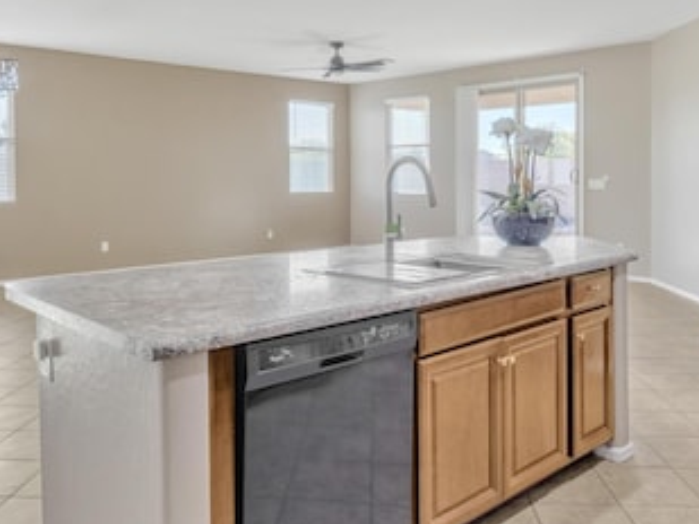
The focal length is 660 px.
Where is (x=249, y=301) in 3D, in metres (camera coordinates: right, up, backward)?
(-0.27, -0.10, -1.82)

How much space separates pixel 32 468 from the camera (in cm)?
293

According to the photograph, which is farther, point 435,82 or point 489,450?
point 435,82

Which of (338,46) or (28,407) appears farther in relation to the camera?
(338,46)

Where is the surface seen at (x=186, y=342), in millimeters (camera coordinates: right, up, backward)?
(-342, -162, -1424)

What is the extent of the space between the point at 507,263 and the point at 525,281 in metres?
0.29

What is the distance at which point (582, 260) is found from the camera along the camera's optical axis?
104 inches

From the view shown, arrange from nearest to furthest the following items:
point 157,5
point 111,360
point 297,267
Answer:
point 111,360 → point 297,267 → point 157,5

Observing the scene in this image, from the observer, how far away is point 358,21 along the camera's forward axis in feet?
19.7

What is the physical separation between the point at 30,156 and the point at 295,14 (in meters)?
3.59

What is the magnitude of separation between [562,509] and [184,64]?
7.32m

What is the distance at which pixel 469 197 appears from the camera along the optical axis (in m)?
8.94

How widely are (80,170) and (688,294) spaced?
6772mm

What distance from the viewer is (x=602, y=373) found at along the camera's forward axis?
2823 mm

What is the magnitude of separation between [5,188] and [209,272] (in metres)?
5.96

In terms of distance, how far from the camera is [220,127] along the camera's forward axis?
8823 mm

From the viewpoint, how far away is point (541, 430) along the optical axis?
2.51 meters

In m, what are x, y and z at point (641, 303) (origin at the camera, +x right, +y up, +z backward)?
(2.74, -0.36, -6.18)

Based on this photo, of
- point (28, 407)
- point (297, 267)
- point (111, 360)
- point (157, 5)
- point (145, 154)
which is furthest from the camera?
point (145, 154)

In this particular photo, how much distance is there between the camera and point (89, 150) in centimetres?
775

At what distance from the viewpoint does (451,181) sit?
8.99 meters

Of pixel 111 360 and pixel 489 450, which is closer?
pixel 111 360

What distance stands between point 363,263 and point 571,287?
2.70ft
